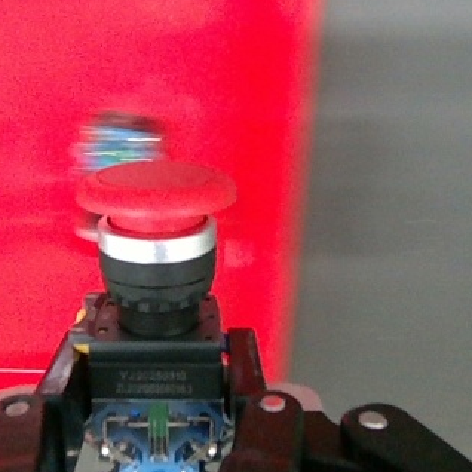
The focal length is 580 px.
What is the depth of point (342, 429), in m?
0.111
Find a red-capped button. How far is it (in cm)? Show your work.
Position in the image: (149, 198)
Edges: (76, 197), (235, 197)
Size in the image = 235 − 76 = 159 px
True size ≈ 4.2 cm
Distance = focal length × true size ÷ size in the image = 580 × 4.2 ÷ 159 = 15.3 cm
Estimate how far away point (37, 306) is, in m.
0.360
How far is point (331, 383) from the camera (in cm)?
38.3
